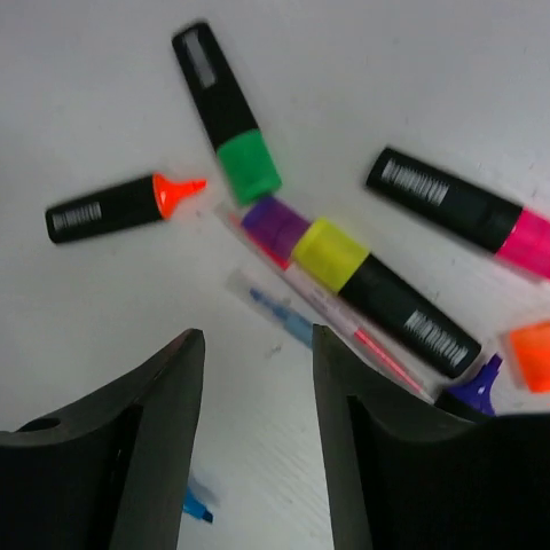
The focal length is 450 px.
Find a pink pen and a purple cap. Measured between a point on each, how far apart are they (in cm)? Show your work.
Pink pen: pixel (325, 304), depth ≈ 24.4 cm
Purple cap: pixel (275, 226), depth ≈ 23.2 cm
Offset in the image plane ≈ 4.9 cm
Depth offset = 24.4 − 23.2 = 1.2 cm
Straight-line distance = √(offset in the image plane² + depth offset²) = √(4.9² + 1.2²) = 5.0 cm
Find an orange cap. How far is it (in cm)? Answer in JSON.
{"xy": [548, 358], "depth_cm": 21.3}
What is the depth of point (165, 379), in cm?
9.8
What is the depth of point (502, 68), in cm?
22.8
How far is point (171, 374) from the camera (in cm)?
10.2
